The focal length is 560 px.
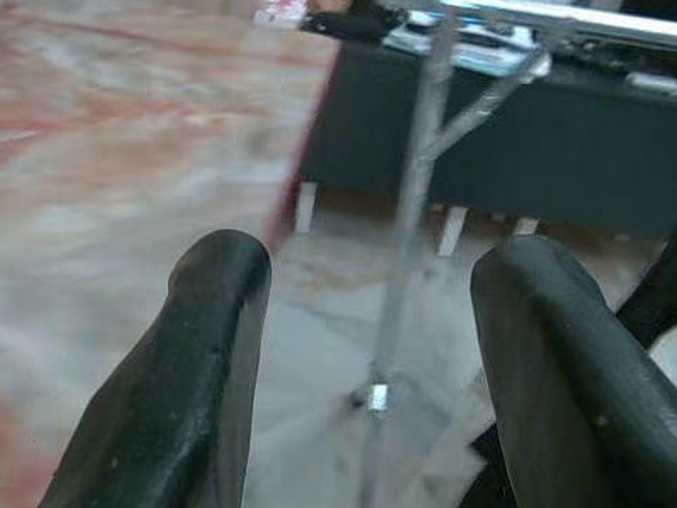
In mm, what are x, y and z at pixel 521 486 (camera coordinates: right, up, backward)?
(27, -34, -83)

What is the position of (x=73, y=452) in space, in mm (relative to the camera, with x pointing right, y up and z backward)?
(-30, -22, -62)

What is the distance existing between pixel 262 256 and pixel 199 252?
1.2cm

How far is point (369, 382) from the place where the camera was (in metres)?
0.717

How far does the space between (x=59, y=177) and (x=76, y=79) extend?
16.0 centimetres

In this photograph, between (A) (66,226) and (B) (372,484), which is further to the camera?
(B) (372,484)

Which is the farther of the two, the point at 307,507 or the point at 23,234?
the point at 307,507

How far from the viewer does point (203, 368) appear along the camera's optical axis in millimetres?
64

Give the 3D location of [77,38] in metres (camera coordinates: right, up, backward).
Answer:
(-0.232, 0.192, -0.486)

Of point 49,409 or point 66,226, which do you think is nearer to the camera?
point 49,409

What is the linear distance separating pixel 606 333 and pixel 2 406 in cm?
17.1

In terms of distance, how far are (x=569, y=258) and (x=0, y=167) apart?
0.293 metres

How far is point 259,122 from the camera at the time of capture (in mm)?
381

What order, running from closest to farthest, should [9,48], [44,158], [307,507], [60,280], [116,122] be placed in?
[60,280]
[44,158]
[116,122]
[9,48]
[307,507]

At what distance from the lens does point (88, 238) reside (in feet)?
0.801

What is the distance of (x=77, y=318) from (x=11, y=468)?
61mm

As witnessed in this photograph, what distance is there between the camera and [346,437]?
3.163ft

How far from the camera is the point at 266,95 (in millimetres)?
427

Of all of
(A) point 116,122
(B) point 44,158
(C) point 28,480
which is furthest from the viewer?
(A) point 116,122

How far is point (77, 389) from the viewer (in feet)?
0.576

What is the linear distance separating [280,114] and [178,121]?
74mm

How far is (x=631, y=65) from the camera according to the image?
1.141 metres

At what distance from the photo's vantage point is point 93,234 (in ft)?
0.809
